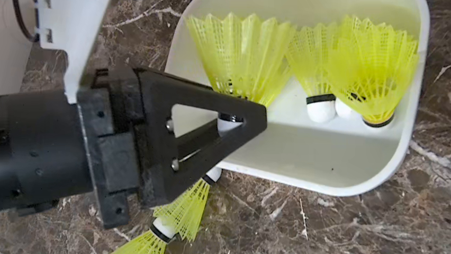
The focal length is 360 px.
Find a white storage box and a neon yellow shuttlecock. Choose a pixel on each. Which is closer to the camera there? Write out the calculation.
White storage box: pixel (339, 157), depth ≈ 32.1 cm
Neon yellow shuttlecock: pixel (375, 57), depth ≈ 26.7 cm
Comparison: 26.7 < 32.1
Answer: neon yellow shuttlecock
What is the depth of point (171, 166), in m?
0.193
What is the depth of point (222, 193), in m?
0.384
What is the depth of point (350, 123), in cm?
32.2
